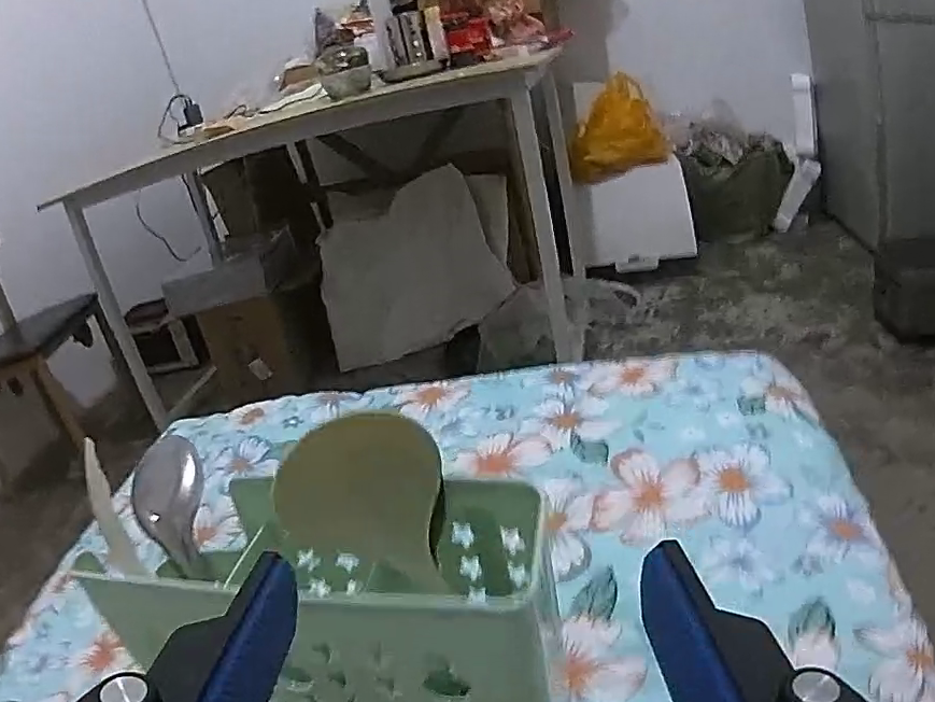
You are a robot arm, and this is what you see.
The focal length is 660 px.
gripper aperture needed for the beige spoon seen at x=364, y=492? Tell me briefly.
About 59 mm, judging by the image.
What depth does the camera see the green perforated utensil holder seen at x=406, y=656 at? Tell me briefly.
Somewhere near 191 mm.
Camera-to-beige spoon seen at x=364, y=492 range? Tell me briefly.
Looks like 222 mm.
